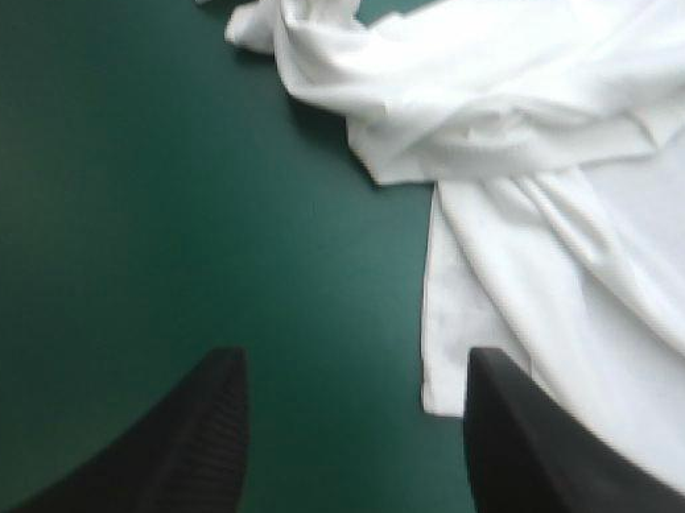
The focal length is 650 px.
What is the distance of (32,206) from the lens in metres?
0.388

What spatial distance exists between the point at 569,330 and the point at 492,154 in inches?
4.12

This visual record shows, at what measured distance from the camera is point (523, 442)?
88mm

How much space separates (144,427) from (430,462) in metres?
0.287

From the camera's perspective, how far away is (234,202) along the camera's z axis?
0.382 metres

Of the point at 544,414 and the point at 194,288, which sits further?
the point at 194,288

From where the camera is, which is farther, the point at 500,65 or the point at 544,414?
the point at 500,65

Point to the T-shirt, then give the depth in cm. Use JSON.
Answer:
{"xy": [598, 190], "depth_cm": 37.1}

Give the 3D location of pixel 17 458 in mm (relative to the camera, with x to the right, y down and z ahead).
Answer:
(-174, 108, 364)

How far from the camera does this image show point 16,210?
0.388 meters

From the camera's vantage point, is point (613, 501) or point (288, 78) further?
point (288, 78)

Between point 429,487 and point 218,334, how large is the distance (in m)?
0.140

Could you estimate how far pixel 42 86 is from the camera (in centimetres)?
40.1

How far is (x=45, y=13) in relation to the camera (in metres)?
0.409

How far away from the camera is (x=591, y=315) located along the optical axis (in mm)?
363

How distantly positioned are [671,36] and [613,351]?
18.4 centimetres

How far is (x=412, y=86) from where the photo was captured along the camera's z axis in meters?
0.355

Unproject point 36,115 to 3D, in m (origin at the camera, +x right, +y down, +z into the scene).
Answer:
(-0.185, -0.086, 0.398)
